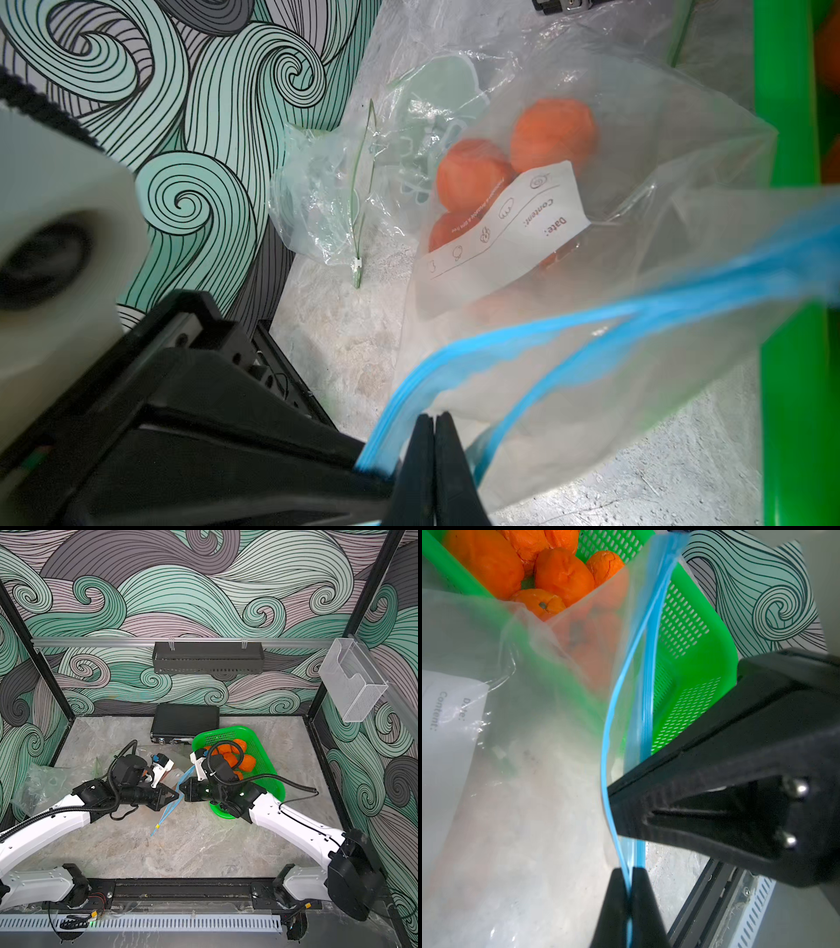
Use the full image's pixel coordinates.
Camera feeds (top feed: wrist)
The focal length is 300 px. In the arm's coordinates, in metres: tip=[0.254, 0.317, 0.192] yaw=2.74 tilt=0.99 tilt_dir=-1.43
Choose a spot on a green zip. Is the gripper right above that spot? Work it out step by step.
Green zip: at (359, 191)
Where the gripper would land: (576, 395)
Offset right in the image: about -0.281 m
Offset up in the image: about 0.270 m
Image right, in the arm's axes = (cos(yaw), sin(yaw)) = (cos(2.74), sin(2.74)) = (-0.920, 0.391)
Image up, in the arm's axes = (-sin(yaw), cos(yaw)) = (-0.391, -0.920)
Move = offset right * image right + offset up * image up = -0.281 * (-0.920, 0.391) + 0.270 * (-0.391, -0.920) = (0.153, -0.358) m
New position = tip + move = (0.254, 0.317) + (0.153, -0.358) = (0.407, -0.041) m
Distance to move = sqrt(0.153^2 + (-0.358)^2) = 0.389 m
Lined up (within 0.02 m)? 0.389 >= 0.02, so no
